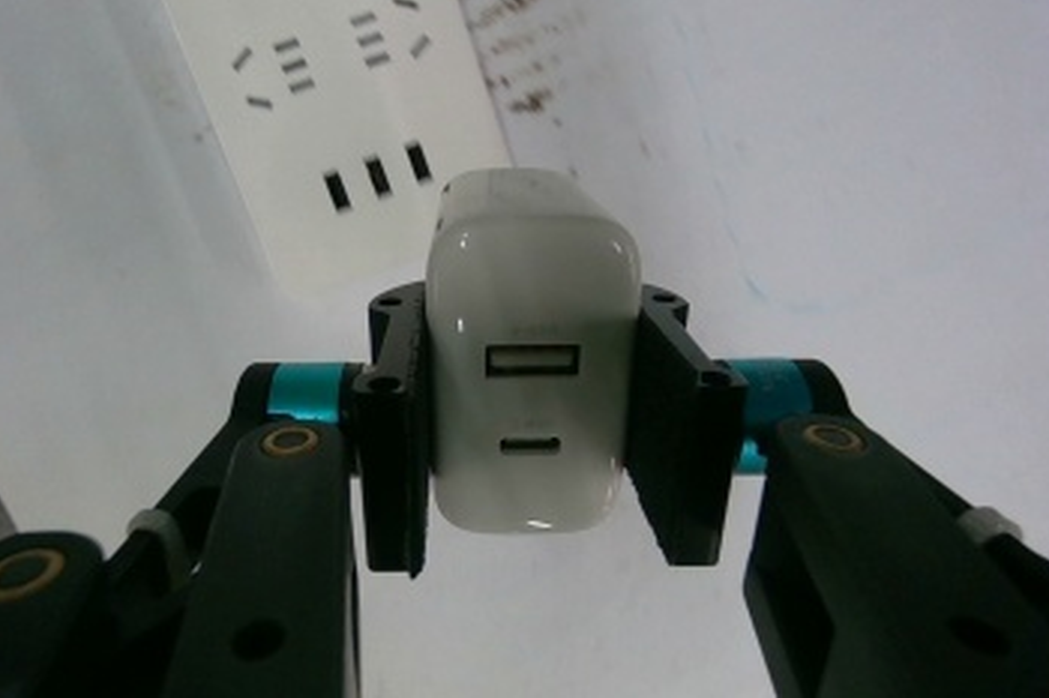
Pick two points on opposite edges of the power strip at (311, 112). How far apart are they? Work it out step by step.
Physical span ≈ 8.5 cm
Edge pixels: (221, 143), (474, 58)
Apparent span = √((474 - 221)² + (143 - 58)²) = 267 px
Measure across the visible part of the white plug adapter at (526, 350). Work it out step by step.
Physical span ≈ 3.0 cm
Edge pixels: (433, 350), (630, 350)
Apparent span = 630 - 433 = 197 px
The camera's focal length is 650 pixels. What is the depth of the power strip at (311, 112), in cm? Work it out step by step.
Depth = focal length × physical span / apparent span = 650 × 8.5 / 267 = 20.7 cm
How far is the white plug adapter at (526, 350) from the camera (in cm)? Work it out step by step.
Depth = focal length × physical span / apparent span = 650 × 3.0 / 197 = 9.9 cm
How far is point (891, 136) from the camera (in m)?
0.261
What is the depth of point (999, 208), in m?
0.272
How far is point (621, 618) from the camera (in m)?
0.283
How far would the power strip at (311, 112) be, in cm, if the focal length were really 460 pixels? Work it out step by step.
Depth = focal length × physical span / apparent span = 460 × 8.5 / 267 = 14.6 cm
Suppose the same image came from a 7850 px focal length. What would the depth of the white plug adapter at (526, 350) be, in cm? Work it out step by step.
Depth = focal length × physical span / apparent span = 7850 × 3.0 / 197 = 119.5 cm
